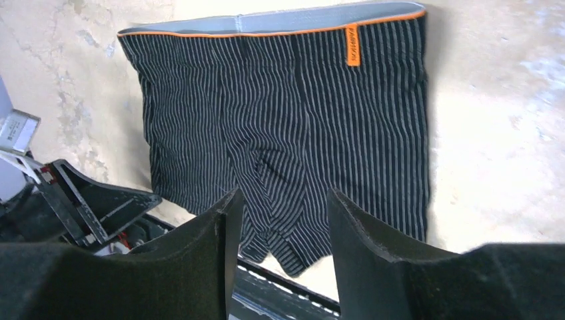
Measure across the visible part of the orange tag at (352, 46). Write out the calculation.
Actual span ≈ 2.9 cm
Edges: (351, 25), (353, 67)
Span in the image = √((353 - 351)² + (67 - 25)²) = 42 px
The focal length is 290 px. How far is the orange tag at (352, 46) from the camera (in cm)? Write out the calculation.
Depth = focal length · actual span / span in the image = 290 · 2.9 / 42 = 20.0 cm
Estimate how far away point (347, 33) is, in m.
0.212
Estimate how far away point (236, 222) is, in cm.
12.7
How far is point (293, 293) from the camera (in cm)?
37.3
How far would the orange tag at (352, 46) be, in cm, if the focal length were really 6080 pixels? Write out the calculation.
Depth = focal length · actual span / span in the image = 6080 · 2.9 / 42 = 419.8 cm
